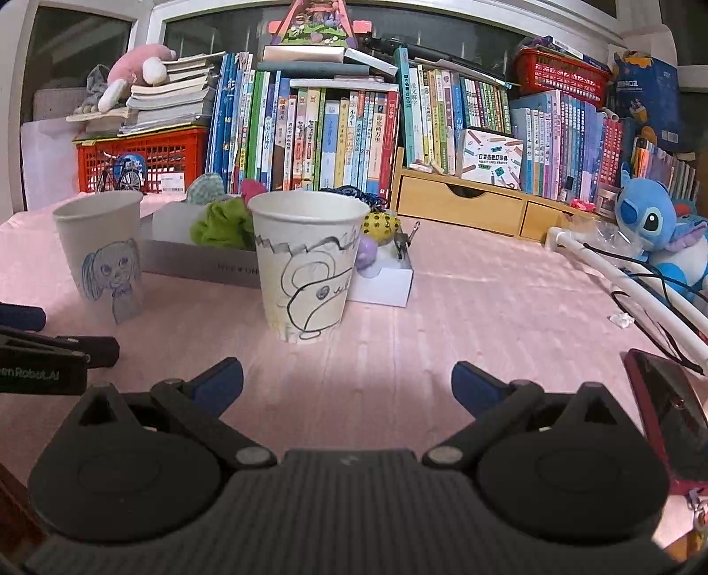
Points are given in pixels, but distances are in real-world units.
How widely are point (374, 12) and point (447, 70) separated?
30.1 centimetres

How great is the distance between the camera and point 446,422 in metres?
0.17

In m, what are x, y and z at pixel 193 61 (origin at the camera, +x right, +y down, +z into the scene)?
(-0.315, -0.443, 0.496)

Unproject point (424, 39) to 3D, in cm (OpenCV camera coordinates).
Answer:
(18.7, -61.6, 65.4)

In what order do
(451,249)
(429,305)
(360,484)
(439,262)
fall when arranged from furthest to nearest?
(451,249)
(439,262)
(429,305)
(360,484)

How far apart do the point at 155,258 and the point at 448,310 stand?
27.4 cm

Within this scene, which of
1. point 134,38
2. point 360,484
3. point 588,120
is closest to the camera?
point 360,484

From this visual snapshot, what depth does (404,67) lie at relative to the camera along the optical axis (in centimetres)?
51.6

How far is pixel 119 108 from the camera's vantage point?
47.4cm

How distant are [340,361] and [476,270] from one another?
246 mm

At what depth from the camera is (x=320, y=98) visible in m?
0.55

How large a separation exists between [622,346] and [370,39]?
2.225 feet

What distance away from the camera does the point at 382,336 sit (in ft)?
0.78

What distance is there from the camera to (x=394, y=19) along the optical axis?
0.63 m

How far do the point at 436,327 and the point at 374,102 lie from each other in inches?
18.54

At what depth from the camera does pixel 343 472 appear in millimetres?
51

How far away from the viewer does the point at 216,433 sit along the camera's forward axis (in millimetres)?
62

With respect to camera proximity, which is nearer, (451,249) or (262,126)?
(451,249)

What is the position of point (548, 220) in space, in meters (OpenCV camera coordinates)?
(0.383, -0.121, 0.548)

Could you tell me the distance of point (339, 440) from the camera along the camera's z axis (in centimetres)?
15.1

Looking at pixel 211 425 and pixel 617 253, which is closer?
pixel 211 425

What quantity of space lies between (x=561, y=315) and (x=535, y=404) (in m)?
0.28

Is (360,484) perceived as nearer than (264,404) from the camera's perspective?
Yes
